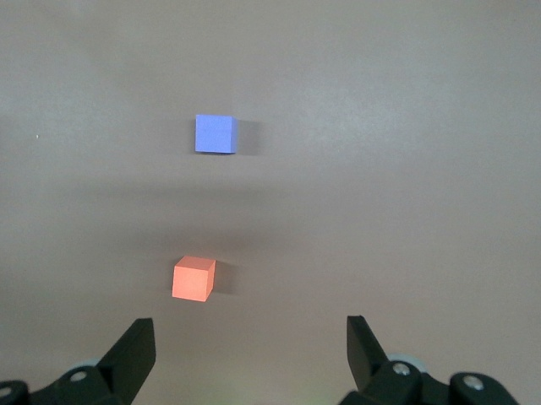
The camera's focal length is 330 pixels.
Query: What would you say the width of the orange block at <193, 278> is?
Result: approx. 3.0 inches
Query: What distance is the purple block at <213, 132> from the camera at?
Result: approx. 21.1 inches
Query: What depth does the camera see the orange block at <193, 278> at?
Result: approx. 22.9 inches
